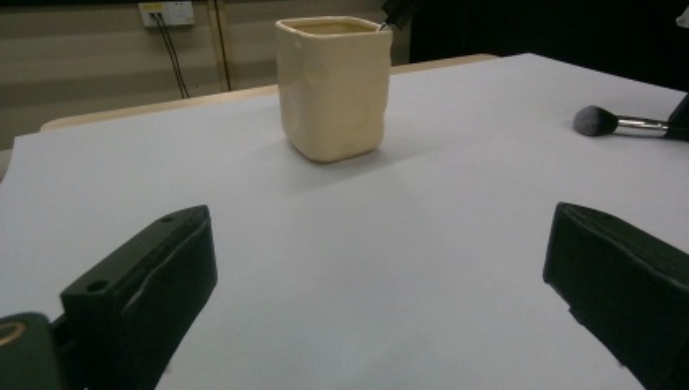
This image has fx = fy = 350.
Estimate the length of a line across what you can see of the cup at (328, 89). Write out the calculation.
Actual size ≈ 9.6 cm
Opposite edges: (278, 89), (387, 89)
Size in the image = 387 − 278 = 109 px
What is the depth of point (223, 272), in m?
0.213
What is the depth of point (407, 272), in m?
0.216
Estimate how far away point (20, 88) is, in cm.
111.2
